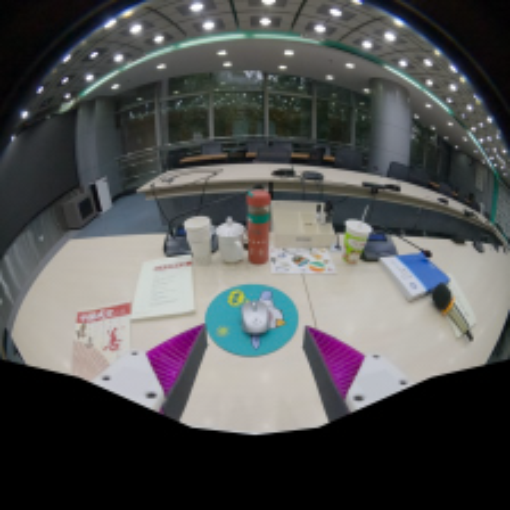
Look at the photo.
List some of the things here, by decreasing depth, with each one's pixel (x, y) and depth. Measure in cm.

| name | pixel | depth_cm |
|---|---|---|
| beige box | [294, 224] | 72.1 |
| sticker sheet | [283, 260] | 64.6 |
| white ceramic teapot | [231, 235] | 56.7 |
| white paper cup | [199, 233] | 55.8 |
| white paper cup | [358, 233] | 54.4 |
| red tumbler bottle | [258, 201] | 52.2 |
| cream paper notebook | [165, 288] | 52.1 |
| blue book | [417, 276] | 51.2 |
| teal round mouse pad | [256, 303] | 45.2 |
| silver computer mouse | [256, 319] | 41.6 |

